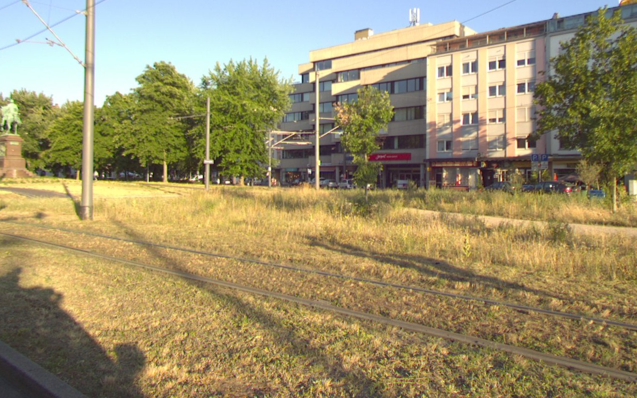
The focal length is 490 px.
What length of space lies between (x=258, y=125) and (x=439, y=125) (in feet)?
72.8

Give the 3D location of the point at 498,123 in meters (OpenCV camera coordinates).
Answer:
(20.10, -8.15, 54.42)

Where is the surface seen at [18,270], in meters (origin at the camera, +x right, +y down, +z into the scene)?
(-4.60, 1.05, 7.81)

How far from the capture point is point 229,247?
424 inches

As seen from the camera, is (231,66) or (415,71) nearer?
(231,66)

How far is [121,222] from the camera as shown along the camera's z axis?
17438 millimetres

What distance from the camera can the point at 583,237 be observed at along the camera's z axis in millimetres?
11338

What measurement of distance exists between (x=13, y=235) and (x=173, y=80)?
56.0 metres

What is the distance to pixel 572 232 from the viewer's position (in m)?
11.4

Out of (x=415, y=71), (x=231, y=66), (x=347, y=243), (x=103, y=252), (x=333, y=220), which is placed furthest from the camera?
(x=415, y=71)

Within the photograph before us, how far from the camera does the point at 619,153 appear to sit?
16.0 m

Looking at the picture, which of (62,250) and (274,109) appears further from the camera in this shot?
(274,109)

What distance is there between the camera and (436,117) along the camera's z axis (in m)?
59.6

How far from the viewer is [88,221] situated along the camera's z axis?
56.2ft

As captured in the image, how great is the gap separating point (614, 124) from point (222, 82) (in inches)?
2110

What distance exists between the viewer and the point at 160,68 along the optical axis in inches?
2562

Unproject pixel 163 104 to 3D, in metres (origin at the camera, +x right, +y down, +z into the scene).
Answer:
(-20.14, -11.99, 64.13)

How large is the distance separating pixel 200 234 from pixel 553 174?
46.7 metres

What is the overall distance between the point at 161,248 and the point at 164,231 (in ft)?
12.6

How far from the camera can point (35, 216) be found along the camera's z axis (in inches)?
794

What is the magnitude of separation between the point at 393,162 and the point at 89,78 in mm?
56634

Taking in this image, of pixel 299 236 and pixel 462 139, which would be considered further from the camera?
pixel 462 139

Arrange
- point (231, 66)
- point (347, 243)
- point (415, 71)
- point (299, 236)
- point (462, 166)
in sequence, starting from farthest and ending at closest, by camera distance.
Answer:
1. point (415, 71)
2. point (231, 66)
3. point (462, 166)
4. point (299, 236)
5. point (347, 243)
